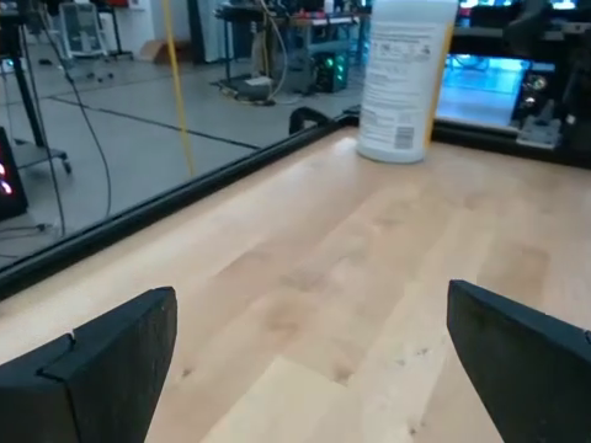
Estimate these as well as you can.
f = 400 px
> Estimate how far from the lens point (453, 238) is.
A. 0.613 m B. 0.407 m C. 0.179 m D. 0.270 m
B
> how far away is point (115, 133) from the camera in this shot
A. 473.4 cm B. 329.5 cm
B
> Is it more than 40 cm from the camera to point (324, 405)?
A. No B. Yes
A
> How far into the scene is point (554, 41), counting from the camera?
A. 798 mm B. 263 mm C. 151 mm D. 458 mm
D
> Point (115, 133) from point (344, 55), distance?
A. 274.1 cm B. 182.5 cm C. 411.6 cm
A
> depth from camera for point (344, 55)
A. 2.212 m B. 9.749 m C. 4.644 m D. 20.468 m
C
